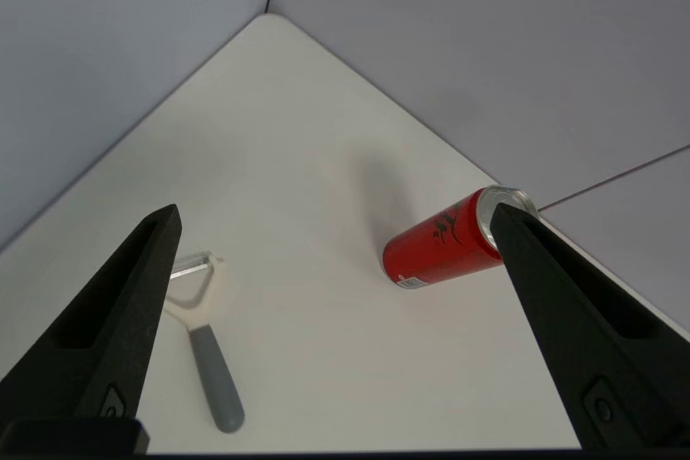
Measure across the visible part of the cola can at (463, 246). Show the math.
Actual size: about 5.3 cm
Edges: (443, 210), (477, 271)
Size in pixels = sqrt((477 - 443)^2 + (271 - 210)^2) = 70 px
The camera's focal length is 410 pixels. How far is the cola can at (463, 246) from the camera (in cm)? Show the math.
Distance from the camera = focal length * actual size / size in pixels = 410 * 5.3 / 70 = 31.0 cm
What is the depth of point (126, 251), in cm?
9.8
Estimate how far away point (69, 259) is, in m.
0.34
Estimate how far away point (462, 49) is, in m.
0.39
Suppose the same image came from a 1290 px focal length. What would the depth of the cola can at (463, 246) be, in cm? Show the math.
Distance from the camera = focal length * actual size / size in pixels = 1290 * 5.3 / 70 = 97.7 cm
